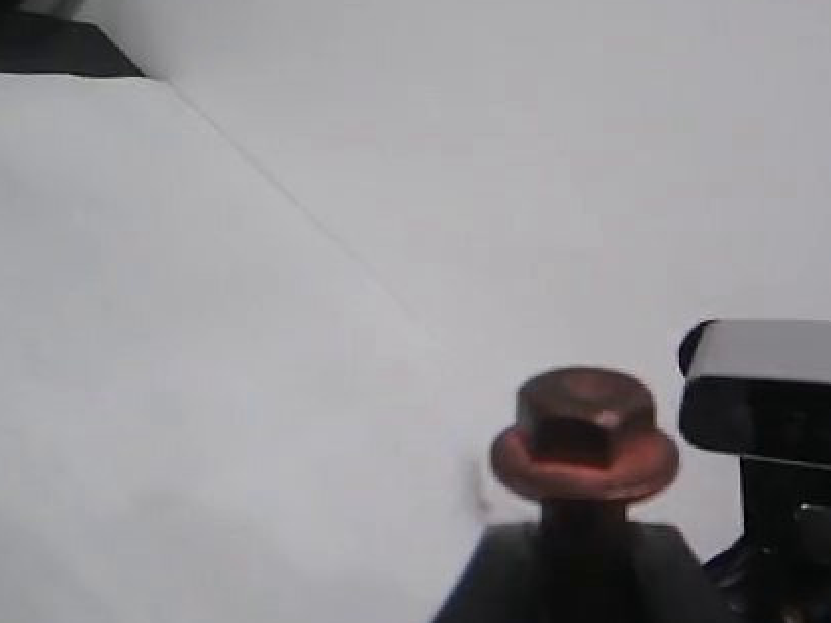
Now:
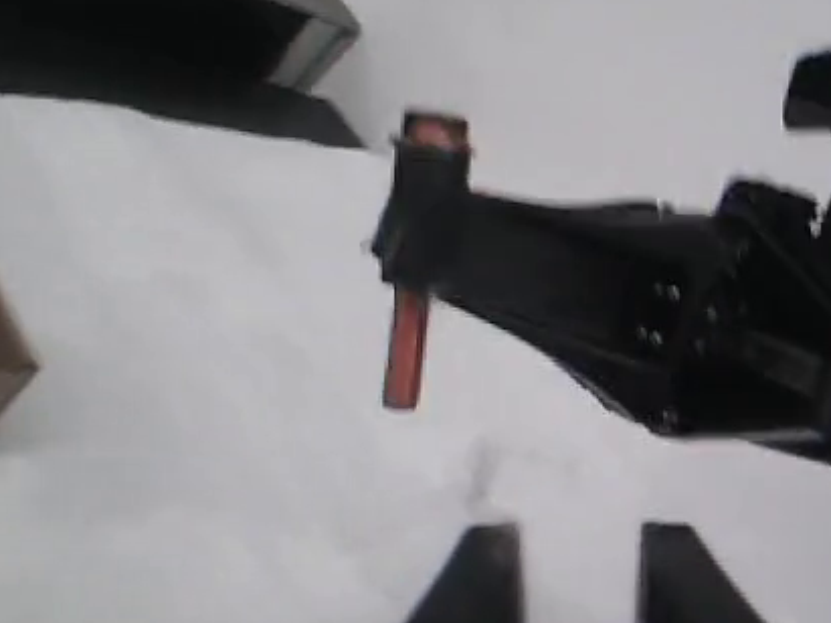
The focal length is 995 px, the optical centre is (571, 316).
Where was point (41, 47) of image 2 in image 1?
out of view
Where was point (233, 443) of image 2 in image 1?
[20, 412]
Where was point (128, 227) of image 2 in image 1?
out of view
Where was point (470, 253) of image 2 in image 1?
moved
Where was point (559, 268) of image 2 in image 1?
moved
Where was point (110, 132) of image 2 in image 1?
out of view
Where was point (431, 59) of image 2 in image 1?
out of view
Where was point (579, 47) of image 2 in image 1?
out of view
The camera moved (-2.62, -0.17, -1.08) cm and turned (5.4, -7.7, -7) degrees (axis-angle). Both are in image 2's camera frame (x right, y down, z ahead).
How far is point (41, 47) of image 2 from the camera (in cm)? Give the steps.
Match in image 1: out of view, so can't triangulate
Estimated depth ≈ 58.4 cm
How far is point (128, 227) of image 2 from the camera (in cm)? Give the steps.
Match in image 1: out of view, so can't triangulate
Estimated depth ≈ 52.2 cm
